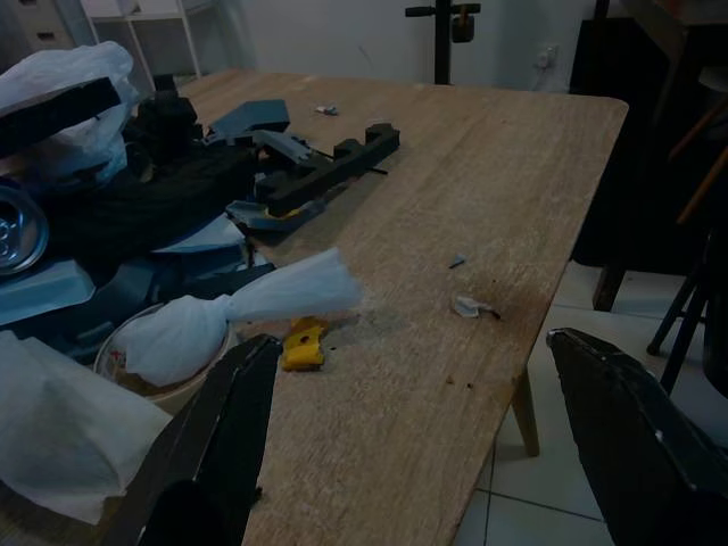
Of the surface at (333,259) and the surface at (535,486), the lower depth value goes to the surface at (333,259).
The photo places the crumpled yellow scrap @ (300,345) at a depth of 289 mm.
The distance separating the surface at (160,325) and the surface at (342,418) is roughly 118 mm.
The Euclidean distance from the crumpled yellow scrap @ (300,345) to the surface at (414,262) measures 113 mm.
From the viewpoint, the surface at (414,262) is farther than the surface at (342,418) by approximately 97 mm.
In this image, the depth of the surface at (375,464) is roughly 233 mm.
